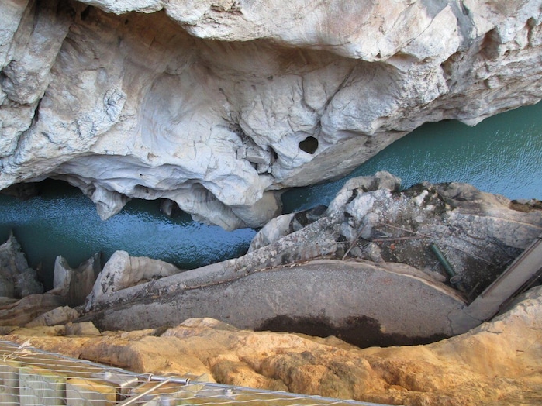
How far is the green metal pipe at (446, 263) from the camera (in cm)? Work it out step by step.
Edges: (430, 243), (458, 284)
Physical span ≈ 44.0 cm
Span in the image = √((458 − 430)² + (284 − 243)²) = 50 px
Focal length ≈ 430 px
Distance from the camera = focal length × physical span / span in the image = 430 × 44.0 / 50 = 378.4 cm
